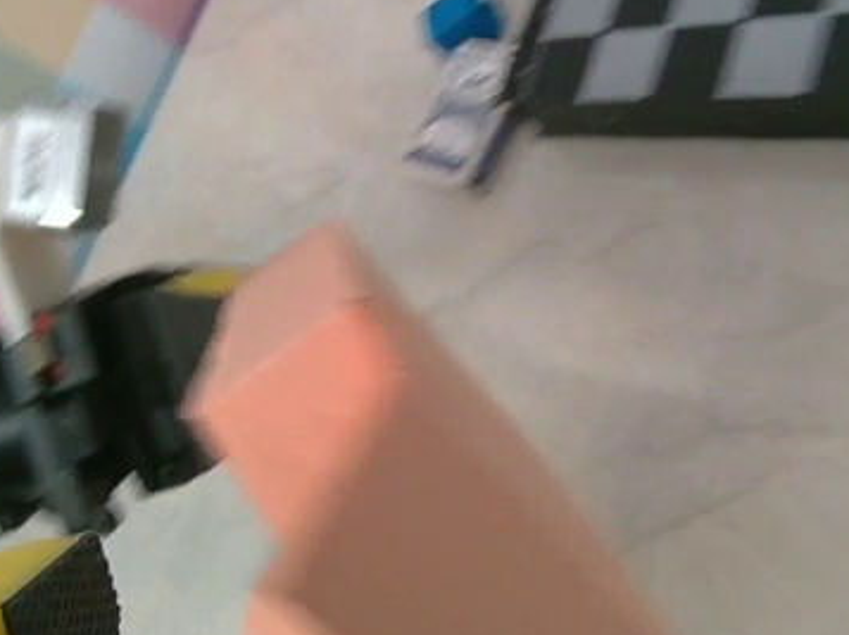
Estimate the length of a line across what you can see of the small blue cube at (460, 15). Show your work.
Actual size: about 4.7 cm
Edges: (427, 24), (498, 5)
Size in the image = sqrt((498 - 427)^2 + (24 - 5)^2) = 73 px
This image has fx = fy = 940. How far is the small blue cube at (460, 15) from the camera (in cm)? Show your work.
Distance from the camera = focal length * actual size / size in the image = 940 * 4.7 / 73 = 60.5 cm
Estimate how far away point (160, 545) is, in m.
0.601
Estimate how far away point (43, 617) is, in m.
0.080
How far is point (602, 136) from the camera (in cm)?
50.2
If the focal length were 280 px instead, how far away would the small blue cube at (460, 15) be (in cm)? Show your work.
Distance from the camera = focal length * actual size / size in the image = 280 * 4.7 / 73 = 18.0 cm
